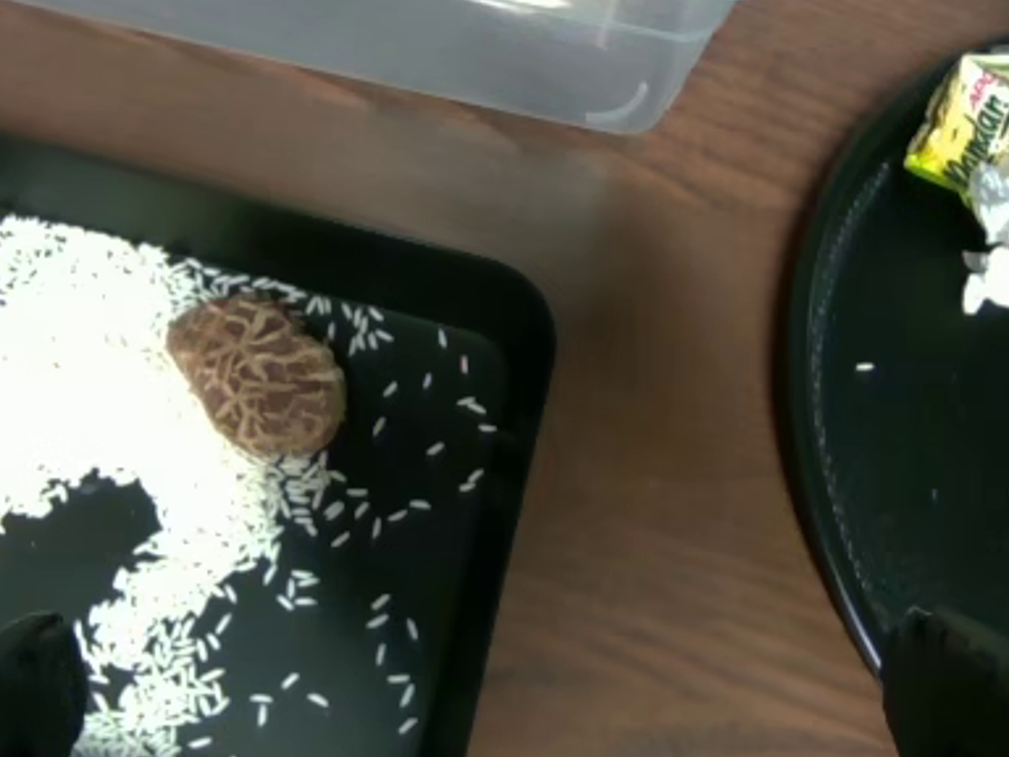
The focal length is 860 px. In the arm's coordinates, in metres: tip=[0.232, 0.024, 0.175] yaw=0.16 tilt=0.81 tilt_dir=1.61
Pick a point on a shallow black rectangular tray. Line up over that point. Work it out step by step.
Shallow black rectangular tray: at (521, 337)
Spot straight below the gripper: (406, 660)
Offset right in the picture ≈ 0.035 m
Offset up in the picture ≈ 0.106 m
Picture right, in the arm's axes = (cos(yaw), sin(yaw)) = (cos(0.16), sin(0.16)) = (0.987, 0.159)
Picture up, in the arm's axes = (-sin(yaw), cos(yaw)) = (-0.159, 0.987)
Move = offset right × picture right + offset up × picture up = 0.035 × (0.987, 0.159) + 0.106 × (-0.159, 0.987) = (0.018, 0.110) m
Goal = tip + move = (0.232, 0.024) + (0.018, 0.110) = (0.250, 0.134) m
Length of the move = √(0.018² + 0.110²) = 0.111 m
Already lined up (within 0.02 m)? 0.111 ≥ 0.02, so no
